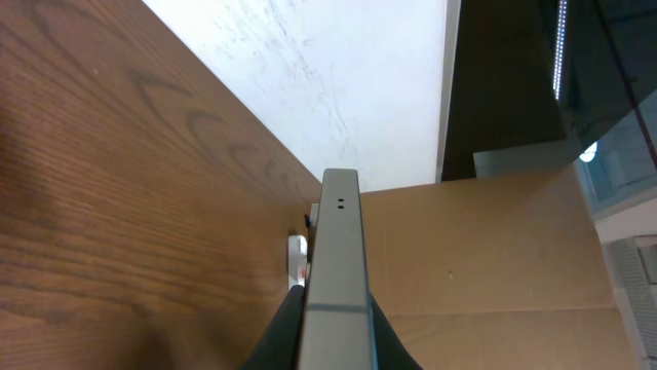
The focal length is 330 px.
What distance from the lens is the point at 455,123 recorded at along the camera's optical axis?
83.0cm

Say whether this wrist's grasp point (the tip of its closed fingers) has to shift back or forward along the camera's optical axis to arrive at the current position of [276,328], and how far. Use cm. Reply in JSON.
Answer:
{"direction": "back", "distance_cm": 2.7}

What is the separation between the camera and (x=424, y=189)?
3.624 feet

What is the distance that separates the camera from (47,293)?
256mm

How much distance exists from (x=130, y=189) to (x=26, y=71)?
130mm

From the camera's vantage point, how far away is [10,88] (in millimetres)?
248

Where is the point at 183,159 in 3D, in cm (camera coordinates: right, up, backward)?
(-19.2, 3.3, -43.1)

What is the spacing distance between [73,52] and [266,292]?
463 millimetres

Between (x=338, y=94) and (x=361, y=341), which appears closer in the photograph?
(x=361, y=341)

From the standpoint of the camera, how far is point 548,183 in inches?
38.85

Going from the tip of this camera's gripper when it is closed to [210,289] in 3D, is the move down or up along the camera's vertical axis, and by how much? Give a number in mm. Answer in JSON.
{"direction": "down", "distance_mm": 108}

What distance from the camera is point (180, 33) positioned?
444 millimetres

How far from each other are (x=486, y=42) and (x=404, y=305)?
2.445ft

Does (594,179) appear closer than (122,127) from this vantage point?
No

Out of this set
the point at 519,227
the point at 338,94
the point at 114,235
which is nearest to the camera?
the point at 114,235

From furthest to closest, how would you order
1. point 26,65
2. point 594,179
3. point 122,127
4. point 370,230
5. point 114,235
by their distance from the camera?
1. point 594,179
2. point 370,230
3. point 122,127
4. point 114,235
5. point 26,65

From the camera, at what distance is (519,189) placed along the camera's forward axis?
100.7 centimetres

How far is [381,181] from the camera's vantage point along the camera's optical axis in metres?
1.075

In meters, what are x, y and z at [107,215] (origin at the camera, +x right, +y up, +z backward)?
(-0.213, -0.028, -0.314)

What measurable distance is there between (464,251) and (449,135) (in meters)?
0.363

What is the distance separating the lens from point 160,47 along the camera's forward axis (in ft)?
1.355

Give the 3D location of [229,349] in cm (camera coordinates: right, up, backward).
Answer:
(-14.7, -23.8, -48.0)

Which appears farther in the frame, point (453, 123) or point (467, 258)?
point (467, 258)

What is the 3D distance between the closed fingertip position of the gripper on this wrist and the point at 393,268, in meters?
1.002

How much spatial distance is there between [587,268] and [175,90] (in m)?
1.058

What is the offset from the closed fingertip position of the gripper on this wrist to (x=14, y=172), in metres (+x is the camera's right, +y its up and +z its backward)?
(-0.233, 0.043, -0.149)

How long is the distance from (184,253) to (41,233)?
0.554ft
